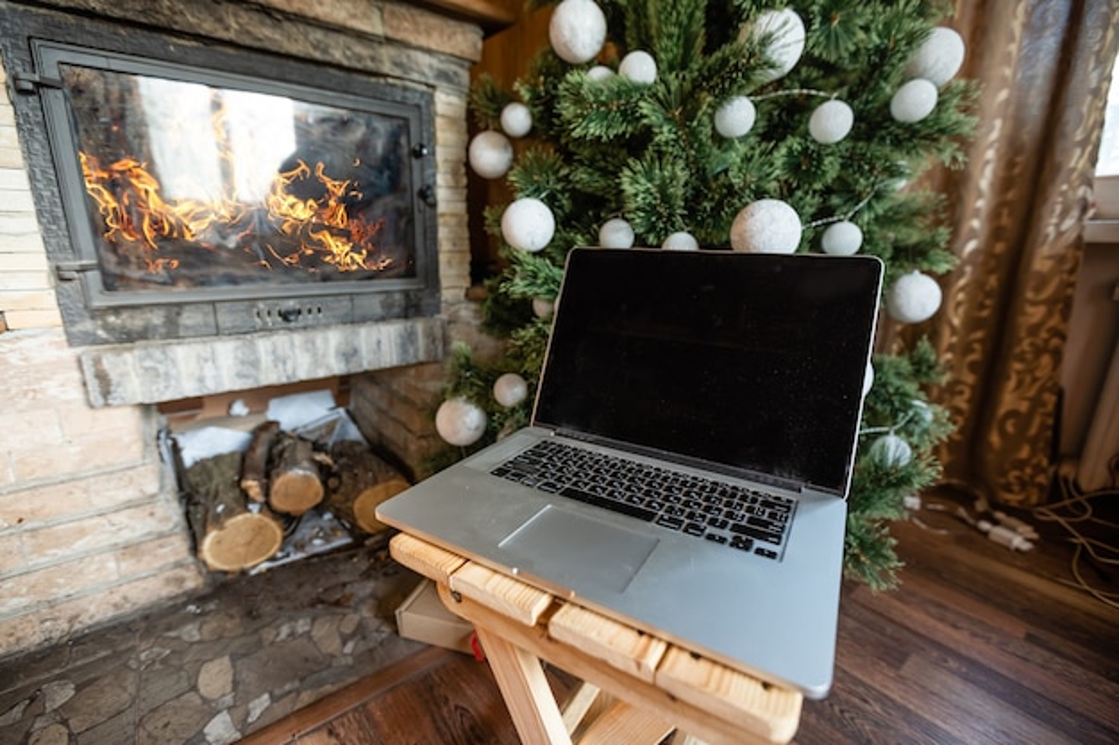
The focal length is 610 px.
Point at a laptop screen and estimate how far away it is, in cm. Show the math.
Location: (717, 356)
Opposite edges: (549, 342), (864, 370)
Size in pixels = √((864 - 549)² + (370 - 342)²) = 316 px
True size ≈ 30.6 cm
Distance = focal length · true size / size in pixels = 610 · 30.6 / 316 = 59.1 cm
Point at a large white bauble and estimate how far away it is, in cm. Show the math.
Location: (782, 40)
Opposite edges: (780, 11), (782, 75)
Size in pixels = √((782 - 780)² + (75 - 11)²) = 64 px
True size ≈ 6.8 cm
Distance = focal length · true size / size in pixels = 610 · 6.8 / 64 = 64.8 cm
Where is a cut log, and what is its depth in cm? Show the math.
Location: (227, 517)
Opposite edges: (201, 461), (251, 567)
Size in pixels = √((251 - 201)² + (567 - 461)²) = 117 px
True size ≈ 18.5 cm
Distance = focal length · true size / size in pixels = 610 · 18.5 / 117 = 96.5 cm
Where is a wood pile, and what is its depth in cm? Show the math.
Location: (281, 493)
Opposite edges: (186, 515), (397, 468)
Size in pixels = √((397 - 186)² + (515 - 468)²) = 216 px
True size ≈ 36.5 cm
Distance = focal length · true size / size in pixels = 610 · 36.5 / 216 = 103.1 cm
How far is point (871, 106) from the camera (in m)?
0.72
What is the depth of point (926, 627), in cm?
87.4
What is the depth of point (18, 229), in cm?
69.3
